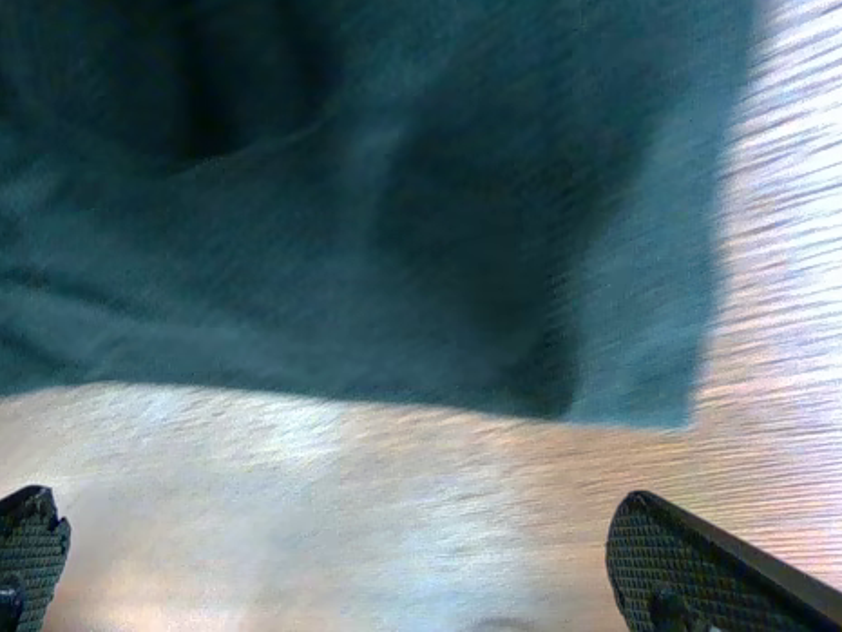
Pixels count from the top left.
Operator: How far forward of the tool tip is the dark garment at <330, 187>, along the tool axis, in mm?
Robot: ~31 mm.
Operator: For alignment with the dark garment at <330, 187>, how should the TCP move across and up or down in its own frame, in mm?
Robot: 1 mm left and 47 mm up.
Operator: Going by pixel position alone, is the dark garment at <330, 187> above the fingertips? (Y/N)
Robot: Y.
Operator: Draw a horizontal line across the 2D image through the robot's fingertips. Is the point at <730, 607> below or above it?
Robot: Below.
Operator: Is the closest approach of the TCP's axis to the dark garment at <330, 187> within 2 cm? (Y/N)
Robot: N.
